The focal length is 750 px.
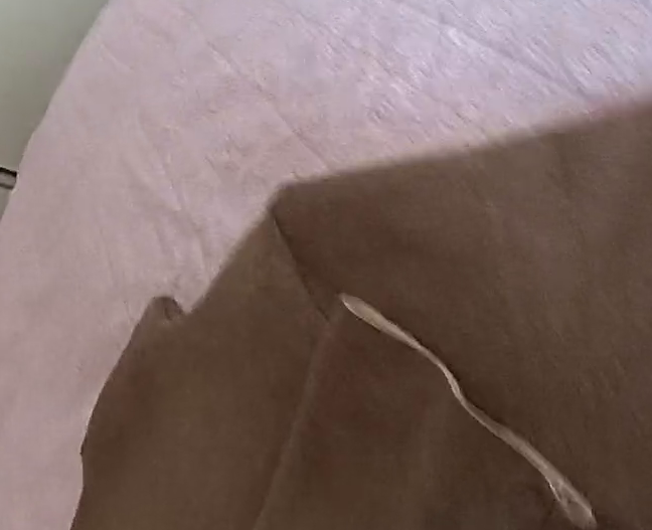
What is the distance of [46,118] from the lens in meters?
0.705

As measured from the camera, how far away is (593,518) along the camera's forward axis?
5.31 inches

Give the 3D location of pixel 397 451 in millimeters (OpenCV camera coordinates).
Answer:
(17, 44, 172)

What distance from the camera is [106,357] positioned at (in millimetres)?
382

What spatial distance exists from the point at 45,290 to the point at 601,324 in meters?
0.452

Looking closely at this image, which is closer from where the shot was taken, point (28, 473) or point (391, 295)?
point (391, 295)

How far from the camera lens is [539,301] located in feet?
0.564

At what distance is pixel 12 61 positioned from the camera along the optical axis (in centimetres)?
158.8

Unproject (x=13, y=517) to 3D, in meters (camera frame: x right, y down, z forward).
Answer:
(-0.225, 0.166, 0.474)

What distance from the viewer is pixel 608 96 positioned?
0.176m

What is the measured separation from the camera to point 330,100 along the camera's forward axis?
0.276 m

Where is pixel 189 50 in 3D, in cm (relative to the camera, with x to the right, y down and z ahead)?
(-7.9, -12.5, 41.5)

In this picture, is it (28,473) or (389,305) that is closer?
(389,305)

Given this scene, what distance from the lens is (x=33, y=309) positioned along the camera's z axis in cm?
53.4

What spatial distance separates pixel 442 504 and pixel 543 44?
128 mm

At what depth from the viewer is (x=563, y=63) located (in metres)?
0.190

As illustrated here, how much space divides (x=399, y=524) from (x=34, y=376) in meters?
0.401

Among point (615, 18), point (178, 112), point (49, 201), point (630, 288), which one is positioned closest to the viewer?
point (630, 288)

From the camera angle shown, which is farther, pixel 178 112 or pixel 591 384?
pixel 178 112

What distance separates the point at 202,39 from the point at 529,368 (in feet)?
1.004

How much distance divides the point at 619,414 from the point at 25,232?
23.16 inches

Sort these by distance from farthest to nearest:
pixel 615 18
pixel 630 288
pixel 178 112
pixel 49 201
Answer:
pixel 49 201, pixel 178 112, pixel 615 18, pixel 630 288

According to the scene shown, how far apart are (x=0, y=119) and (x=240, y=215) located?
5.121 feet
